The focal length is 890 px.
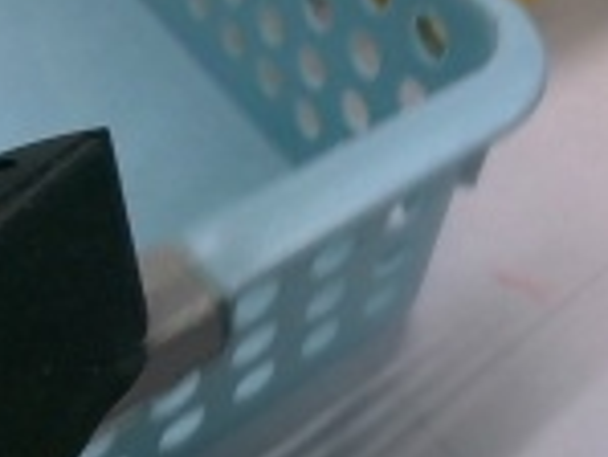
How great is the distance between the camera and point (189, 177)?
0.218 m

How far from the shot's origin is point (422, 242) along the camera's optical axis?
169mm

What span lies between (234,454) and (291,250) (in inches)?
3.27

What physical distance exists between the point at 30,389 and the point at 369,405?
0.120 meters

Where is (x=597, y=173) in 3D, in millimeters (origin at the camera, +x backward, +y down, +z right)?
(-224, -15, 77)

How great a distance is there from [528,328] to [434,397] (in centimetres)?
2.8

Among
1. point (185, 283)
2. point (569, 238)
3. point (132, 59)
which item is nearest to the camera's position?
point (185, 283)

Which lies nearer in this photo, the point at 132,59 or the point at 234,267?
the point at 234,267

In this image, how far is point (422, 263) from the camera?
0.584 ft

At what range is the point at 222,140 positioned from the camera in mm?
224

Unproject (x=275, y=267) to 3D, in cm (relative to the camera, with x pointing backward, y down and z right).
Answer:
(-11.2, 0.5, -0.3)

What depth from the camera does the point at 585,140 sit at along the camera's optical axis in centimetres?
23.0

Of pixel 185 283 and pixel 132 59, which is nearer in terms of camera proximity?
pixel 185 283

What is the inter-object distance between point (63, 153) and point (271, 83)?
0.131 metres

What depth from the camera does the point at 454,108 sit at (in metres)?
0.125

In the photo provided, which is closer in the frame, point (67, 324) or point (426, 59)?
point (67, 324)

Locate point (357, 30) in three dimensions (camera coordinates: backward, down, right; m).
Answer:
(-0.170, -0.037, 0.010)

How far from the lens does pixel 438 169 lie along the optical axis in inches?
4.75

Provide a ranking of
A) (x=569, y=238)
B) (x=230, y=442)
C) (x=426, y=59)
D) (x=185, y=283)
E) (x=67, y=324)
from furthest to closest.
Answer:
(x=569, y=238)
(x=230, y=442)
(x=426, y=59)
(x=185, y=283)
(x=67, y=324)

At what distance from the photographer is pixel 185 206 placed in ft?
0.701

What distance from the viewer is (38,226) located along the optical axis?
0.077 metres

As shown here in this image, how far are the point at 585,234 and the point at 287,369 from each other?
0.278 ft

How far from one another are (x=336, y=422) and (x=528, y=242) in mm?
65
